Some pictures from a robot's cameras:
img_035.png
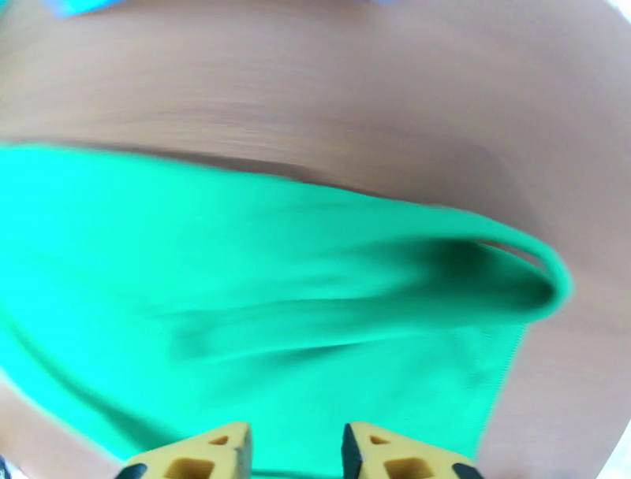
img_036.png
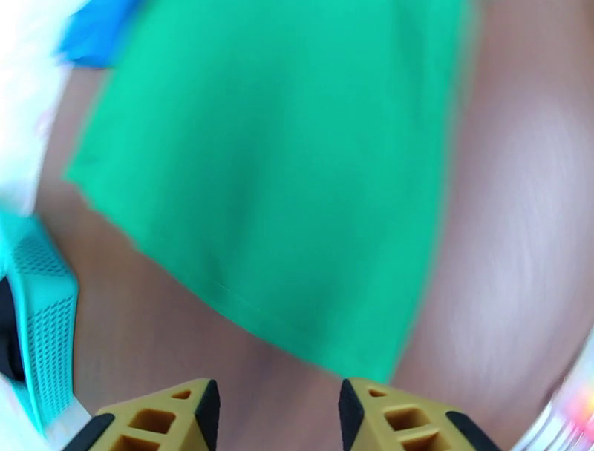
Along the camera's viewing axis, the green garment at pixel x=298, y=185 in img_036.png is 20 centimeters out.
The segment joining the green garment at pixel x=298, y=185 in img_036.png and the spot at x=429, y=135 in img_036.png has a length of 9 centimeters.
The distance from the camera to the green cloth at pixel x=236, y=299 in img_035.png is 17 centimeters.
